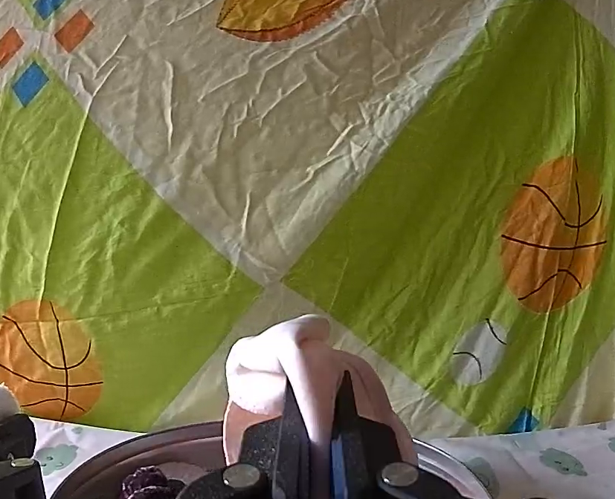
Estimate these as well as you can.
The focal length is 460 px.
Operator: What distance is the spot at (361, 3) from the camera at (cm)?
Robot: roughly 40.2 centimeters
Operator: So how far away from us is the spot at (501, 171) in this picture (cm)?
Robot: roughly 43.4 centimeters
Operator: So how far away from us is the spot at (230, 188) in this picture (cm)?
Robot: roughly 40.9 centimeters
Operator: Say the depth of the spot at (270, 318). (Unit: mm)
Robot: roughly 433 millimeters
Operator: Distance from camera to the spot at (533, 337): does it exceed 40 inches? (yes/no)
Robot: no
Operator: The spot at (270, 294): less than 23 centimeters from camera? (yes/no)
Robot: no
